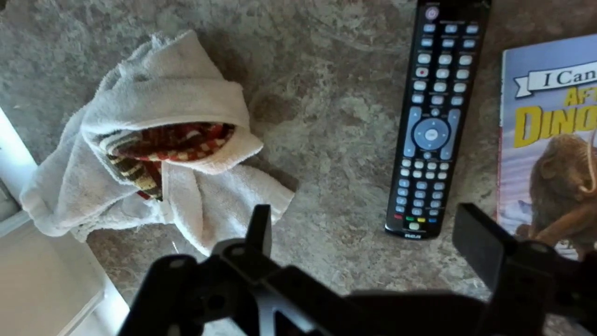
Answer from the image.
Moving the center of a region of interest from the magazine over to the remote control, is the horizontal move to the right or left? Left
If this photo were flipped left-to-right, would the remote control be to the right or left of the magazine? Right
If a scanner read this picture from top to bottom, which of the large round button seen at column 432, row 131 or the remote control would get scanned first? The remote control
